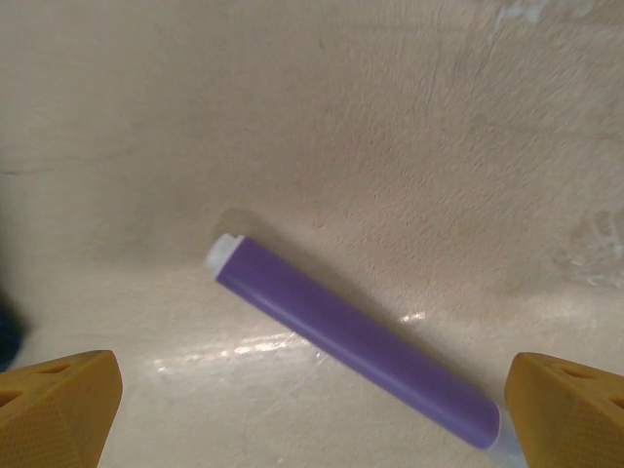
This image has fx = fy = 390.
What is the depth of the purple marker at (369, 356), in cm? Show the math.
True size ≈ 1.5 cm
Endpoints: (359, 372), (387, 328)
Apparent size = sqrt((387 - 359)^2 + (372 - 328)^2) = 52 px
Distance from the camera = focal length * true size / apparent size = 390 * 1.5 / 52 = 11.2 cm
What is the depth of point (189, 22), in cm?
10.0
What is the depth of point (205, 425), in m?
0.137
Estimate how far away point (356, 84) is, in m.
0.101
